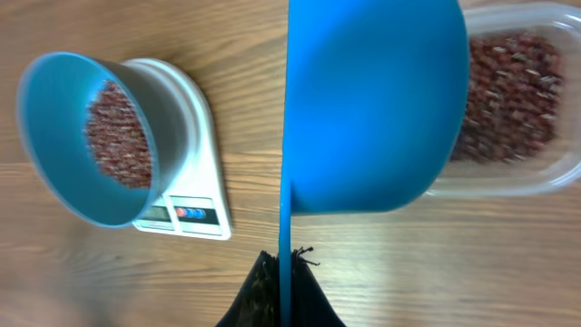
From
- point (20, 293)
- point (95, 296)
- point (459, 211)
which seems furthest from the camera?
point (20, 293)

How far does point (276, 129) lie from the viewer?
317mm

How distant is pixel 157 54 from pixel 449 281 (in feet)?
1.32

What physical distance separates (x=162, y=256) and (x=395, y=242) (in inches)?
12.99

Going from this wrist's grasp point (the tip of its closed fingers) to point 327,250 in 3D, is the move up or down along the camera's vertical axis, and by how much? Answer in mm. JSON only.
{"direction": "down", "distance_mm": 67}

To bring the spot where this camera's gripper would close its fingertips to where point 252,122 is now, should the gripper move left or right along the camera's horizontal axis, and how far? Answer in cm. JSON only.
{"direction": "left", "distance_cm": 3.8}

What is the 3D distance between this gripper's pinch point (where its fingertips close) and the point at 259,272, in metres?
0.02

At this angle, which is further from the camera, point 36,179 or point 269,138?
point 36,179

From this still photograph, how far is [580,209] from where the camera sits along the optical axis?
244 millimetres

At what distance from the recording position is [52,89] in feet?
0.96

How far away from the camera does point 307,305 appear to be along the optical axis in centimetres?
6.2

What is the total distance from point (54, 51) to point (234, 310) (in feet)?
1.59

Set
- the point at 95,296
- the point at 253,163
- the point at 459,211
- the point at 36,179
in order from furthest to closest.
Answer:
the point at 95,296
the point at 36,179
the point at 253,163
the point at 459,211

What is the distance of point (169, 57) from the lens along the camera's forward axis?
334mm

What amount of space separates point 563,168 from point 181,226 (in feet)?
1.31

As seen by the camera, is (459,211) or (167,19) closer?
(459,211)

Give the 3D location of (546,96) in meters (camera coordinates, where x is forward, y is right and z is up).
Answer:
(0.195, 0.173, 0.044)

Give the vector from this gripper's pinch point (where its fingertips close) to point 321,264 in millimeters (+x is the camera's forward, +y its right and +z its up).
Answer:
(252, 40, -86)

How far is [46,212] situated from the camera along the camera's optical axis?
1.653 ft

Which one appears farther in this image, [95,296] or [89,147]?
[95,296]

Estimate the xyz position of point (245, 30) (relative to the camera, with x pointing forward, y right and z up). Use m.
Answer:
(0.295, -0.043, 0.132)

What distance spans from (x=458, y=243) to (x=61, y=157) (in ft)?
1.40

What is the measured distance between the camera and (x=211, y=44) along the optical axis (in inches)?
12.28

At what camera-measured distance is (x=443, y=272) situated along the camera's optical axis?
30.0cm

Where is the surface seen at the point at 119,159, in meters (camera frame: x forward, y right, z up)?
(0.323, -0.186, 0.003)

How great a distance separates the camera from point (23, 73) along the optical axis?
1.387ft

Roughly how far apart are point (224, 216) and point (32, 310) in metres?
0.60
